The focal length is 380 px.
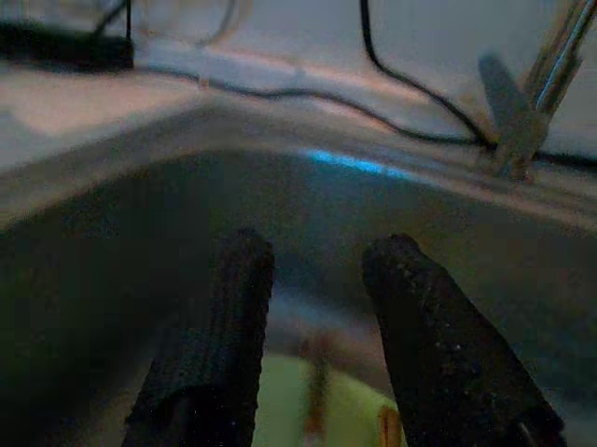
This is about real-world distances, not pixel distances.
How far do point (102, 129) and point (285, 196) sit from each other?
0.480 ft

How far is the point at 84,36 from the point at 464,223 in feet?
1.346

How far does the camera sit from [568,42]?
249 mm

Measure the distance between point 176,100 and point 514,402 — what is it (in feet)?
1.159

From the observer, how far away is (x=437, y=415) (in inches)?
2.42

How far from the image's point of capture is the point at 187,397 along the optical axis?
57 millimetres

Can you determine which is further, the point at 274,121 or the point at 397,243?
the point at 274,121

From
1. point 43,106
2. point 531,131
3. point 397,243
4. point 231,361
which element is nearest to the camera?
point 231,361

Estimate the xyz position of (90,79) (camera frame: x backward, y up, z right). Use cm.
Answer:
(-36.7, 14.0, -20.6)

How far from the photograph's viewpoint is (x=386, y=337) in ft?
0.278

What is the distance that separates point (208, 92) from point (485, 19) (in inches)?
9.96

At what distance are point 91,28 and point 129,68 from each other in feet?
0.221

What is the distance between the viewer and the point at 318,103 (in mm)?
368

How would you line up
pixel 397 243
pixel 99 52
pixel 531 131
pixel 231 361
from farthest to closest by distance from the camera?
1. pixel 99 52
2. pixel 531 131
3. pixel 397 243
4. pixel 231 361

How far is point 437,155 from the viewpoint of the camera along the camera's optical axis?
12.11 inches

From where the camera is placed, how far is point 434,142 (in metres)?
0.333

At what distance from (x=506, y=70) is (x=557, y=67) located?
45 millimetres

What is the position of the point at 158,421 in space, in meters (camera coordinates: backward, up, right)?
(-0.055, -0.030, -0.021)

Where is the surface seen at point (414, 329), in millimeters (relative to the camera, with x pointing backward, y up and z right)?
(-71, -21, 22)

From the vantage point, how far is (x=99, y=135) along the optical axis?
26.1 centimetres

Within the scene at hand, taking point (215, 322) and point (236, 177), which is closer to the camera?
point (215, 322)

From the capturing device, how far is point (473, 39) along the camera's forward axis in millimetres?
303

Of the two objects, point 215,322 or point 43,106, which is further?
point 43,106
